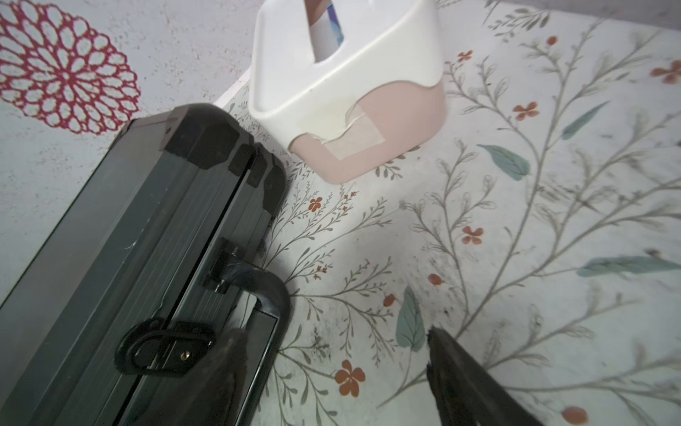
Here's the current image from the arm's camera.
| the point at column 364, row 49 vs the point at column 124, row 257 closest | The point at column 364, row 49 |
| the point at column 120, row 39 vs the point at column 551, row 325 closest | The point at column 551, row 325 |
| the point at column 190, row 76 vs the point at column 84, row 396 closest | The point at column 84, row 396 |
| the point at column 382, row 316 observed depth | 15.0 centimeters |
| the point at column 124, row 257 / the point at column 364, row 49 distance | 18.3 centimeters |
